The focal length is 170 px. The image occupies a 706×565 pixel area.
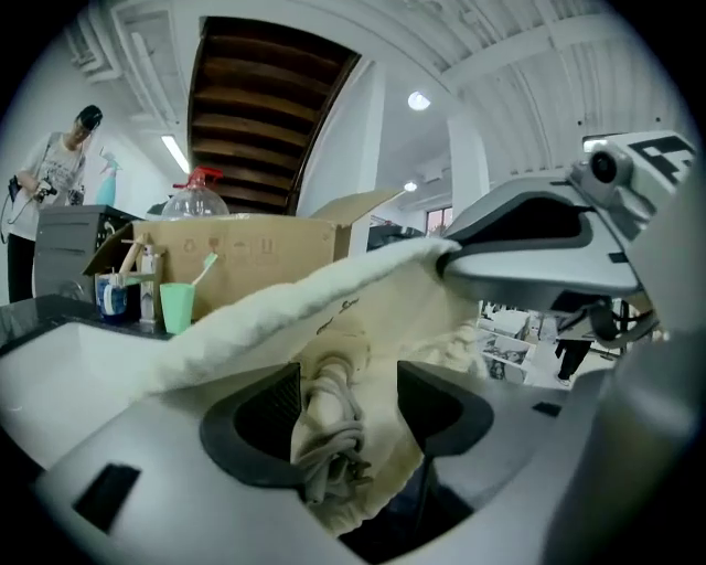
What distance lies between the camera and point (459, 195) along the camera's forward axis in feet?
3.52

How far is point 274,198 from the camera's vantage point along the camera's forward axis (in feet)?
6.09

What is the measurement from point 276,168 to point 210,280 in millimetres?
1841

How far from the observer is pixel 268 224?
344 millimetres

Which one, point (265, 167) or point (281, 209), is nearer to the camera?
point (265, 167)

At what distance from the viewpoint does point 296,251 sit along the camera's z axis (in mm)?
387

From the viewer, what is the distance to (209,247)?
0.30m

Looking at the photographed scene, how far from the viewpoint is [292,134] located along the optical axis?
126.4 centimetres

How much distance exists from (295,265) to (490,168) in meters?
2.76

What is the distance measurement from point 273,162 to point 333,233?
1691 mm

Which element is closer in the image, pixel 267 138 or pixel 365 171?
pixel 365 171

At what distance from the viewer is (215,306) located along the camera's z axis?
0.34 metres

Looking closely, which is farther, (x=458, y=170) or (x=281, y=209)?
(x=281, y=209)

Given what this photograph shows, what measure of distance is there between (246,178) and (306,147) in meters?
0.74

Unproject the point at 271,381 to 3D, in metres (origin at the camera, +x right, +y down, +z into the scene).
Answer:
(-0.035, 0.044, 0.062)

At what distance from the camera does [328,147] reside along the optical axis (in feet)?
4.27

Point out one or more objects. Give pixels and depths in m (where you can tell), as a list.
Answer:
- bag (265, 315)
- brown cardboard box (238, 259): 0.336 m
- coiled cord (331, 425)

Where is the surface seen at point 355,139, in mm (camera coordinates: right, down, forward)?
(25, -824, 792)
